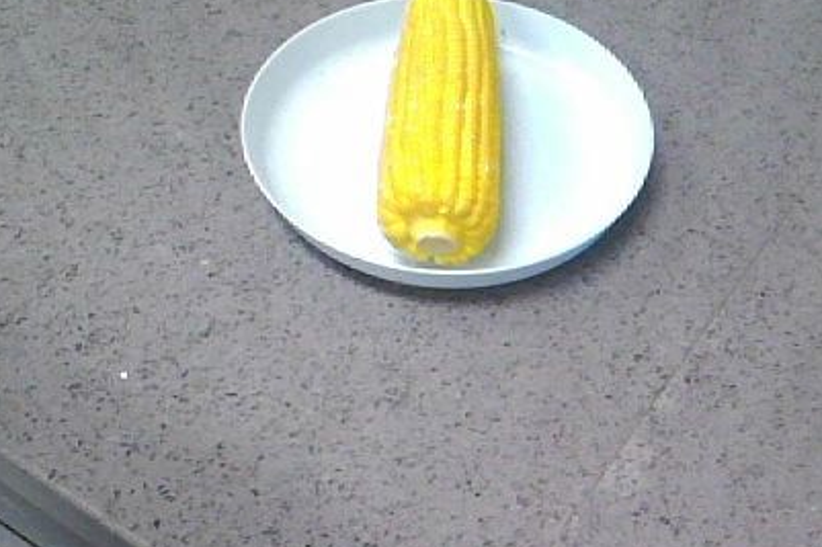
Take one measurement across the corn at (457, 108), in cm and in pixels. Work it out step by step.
Real span ≈ 4.7 cm
Edge pixels: (389, 105), (501, 111)
Span in pixels = √((501 − 389)² + (111 − 105)²) = 112 px
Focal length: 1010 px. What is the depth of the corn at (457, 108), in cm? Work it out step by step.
Distance from the camera = focal length × real span ÷ span in pixels = 1010 × 4.7 ÷ 112 = 42.4 cm
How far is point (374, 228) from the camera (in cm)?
43.7
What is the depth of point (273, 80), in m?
0.468
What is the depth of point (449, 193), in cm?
39.6
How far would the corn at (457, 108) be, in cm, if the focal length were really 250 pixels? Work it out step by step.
Distance from the camera = focal length × real span ÷ span in pixels = 250 × 4.7 ÷ 112 = 10.5 cm
